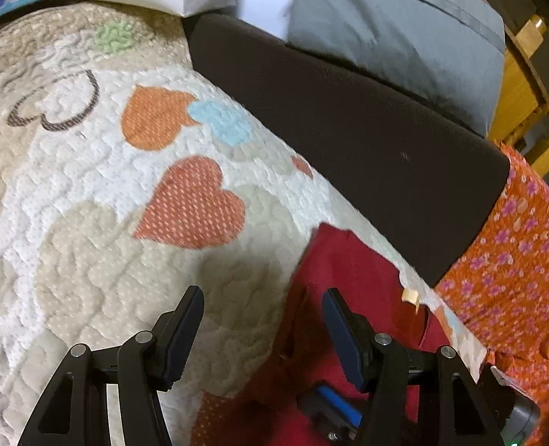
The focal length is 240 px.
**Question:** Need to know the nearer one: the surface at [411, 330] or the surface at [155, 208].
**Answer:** That's the surface at [155, 208].

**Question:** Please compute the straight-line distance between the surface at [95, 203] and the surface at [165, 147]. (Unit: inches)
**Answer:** Estimated: 3.3 inches.

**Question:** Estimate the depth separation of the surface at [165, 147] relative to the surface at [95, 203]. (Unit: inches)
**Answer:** 2.1 inches behind.

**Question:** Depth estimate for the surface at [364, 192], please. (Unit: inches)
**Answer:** Its depth is about 13.5 inches.

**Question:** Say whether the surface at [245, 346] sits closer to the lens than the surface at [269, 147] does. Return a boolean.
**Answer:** True

